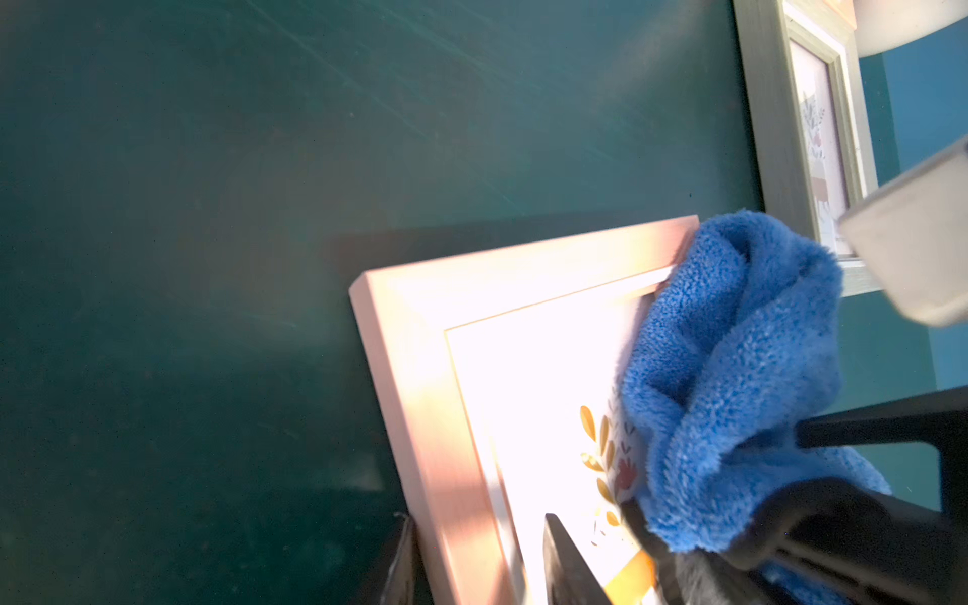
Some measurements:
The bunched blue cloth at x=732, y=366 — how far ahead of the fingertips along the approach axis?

27 mm ahead.

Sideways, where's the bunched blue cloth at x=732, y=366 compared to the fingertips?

Something like 80 mm right.

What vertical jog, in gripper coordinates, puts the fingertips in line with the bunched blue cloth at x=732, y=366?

Go 25 mm up.

